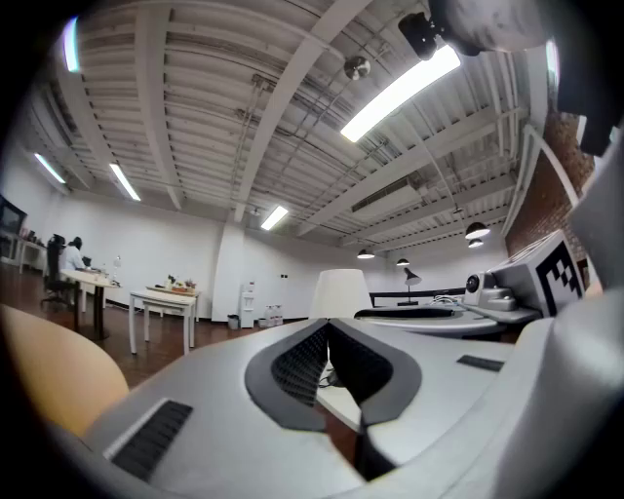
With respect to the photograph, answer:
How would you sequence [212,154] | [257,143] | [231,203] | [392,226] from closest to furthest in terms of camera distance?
[257,143], [212,154], [231,203], [392,226]

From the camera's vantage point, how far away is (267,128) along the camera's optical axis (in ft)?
4.066

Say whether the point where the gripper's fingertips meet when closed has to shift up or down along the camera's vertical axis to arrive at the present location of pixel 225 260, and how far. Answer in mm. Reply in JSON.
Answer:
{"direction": "down", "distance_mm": 337}

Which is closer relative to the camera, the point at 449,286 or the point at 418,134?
the point at 418,134

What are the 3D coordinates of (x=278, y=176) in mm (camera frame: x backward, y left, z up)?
(-2427, 812, 1209)

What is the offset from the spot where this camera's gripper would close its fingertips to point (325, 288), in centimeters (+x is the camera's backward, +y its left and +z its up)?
(-30.0, 0.4, -7.6)

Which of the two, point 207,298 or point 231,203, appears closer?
point 207,298

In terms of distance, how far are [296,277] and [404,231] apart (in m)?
3.734

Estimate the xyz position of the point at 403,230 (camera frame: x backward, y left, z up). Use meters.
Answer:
(-4.392, -2.563, 0.441)

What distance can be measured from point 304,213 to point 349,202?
4.869 feet

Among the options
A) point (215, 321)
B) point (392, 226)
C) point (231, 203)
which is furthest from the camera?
point (392, 226)

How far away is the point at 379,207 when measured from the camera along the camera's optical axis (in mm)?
2752

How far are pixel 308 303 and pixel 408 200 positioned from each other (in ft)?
12.610

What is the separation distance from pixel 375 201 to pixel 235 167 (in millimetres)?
2565

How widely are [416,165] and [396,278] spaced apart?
469.6 centimetres

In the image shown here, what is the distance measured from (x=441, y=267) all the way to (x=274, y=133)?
226.69 inches

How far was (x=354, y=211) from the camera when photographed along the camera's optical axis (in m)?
3.006

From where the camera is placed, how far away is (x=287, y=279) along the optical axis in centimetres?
406.6

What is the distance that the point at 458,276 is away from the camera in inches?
145.55

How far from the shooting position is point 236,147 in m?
1.741

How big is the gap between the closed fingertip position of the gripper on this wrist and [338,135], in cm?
213.6

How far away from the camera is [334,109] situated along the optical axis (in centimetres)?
130.1

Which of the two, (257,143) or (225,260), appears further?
(225,260)

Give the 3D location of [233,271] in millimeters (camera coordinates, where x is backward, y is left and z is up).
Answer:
(-3152, 2159, -655)

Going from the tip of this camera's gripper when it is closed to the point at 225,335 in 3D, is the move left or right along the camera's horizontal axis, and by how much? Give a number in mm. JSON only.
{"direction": "left", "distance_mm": 1741}

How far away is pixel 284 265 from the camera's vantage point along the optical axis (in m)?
4.094

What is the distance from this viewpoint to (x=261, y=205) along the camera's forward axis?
3.363m
